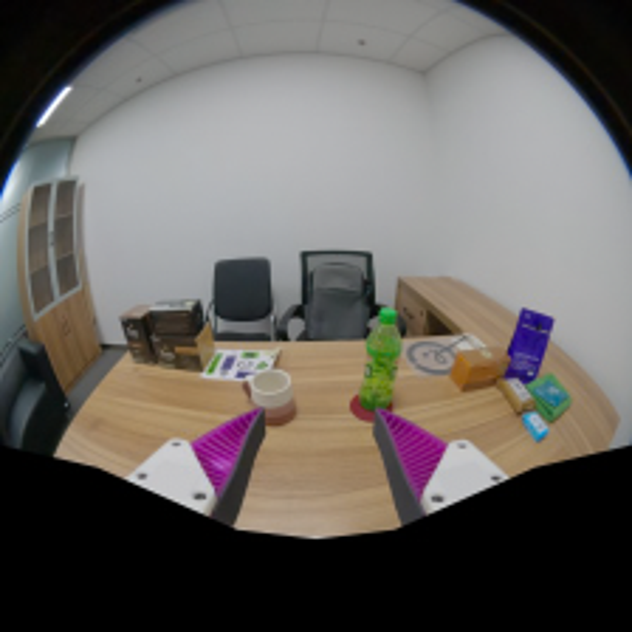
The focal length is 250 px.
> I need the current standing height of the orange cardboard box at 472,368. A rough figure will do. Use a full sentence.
As it sits, the orange cardboard box at 472,368 is 8 cm tall.
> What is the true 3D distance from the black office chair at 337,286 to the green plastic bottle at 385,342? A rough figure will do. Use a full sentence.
The green plastic bottle at 385,342 lies at a distance from the black office chair at 337,286 of about 89 cm.
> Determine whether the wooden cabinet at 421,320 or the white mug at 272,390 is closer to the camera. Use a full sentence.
The nearer to the camera, of the wooden cabinet at 421,320 and the white mug at 272,390, is the white mug.
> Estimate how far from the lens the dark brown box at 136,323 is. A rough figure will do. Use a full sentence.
The z-distance from the camera to the dark brown box at 136,323 is 52 cm.
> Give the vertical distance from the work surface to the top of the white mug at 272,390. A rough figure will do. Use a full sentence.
Measured up from the work surface, the highest point of the white mug at 272,390 is at 8 cm.
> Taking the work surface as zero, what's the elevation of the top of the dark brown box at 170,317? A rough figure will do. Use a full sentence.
Measured up from the work surface, the highest point of the dark brown box at 170,317 is at 17 cm.
